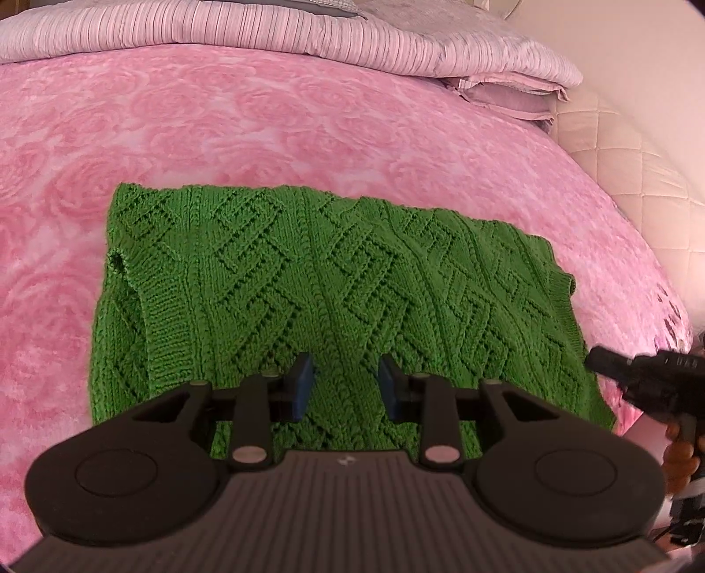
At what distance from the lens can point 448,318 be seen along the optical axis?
0.202 metres

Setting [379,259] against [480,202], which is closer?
[379,259]

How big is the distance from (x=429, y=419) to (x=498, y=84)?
1004mm

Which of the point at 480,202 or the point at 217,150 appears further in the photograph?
the point at 480,202

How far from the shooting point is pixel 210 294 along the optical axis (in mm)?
167

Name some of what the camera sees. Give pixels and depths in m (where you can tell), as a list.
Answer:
- green cable-knit sweater [317, 287]
- pink bedspread [264, 123]: 0.367 m
- quilted headboard [638, 176]
- folded pink striped quilt [264, 31]: 0.511 m

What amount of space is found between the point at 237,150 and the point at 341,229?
0.179 meters

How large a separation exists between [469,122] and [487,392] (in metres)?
0.705

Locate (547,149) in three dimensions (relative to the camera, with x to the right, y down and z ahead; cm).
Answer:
(56.3, -37.4, 74.3)

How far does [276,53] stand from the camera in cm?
55.1

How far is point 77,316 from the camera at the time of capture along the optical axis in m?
0.151

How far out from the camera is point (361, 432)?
14.6cm

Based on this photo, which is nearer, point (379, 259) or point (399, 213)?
point (379, 259)

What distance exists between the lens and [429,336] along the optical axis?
191mm

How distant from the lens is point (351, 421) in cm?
14.8

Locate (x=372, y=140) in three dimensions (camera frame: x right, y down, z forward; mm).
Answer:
(36, -194, 419)

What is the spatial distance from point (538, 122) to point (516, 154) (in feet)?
1.435

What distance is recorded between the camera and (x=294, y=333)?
0.557ft
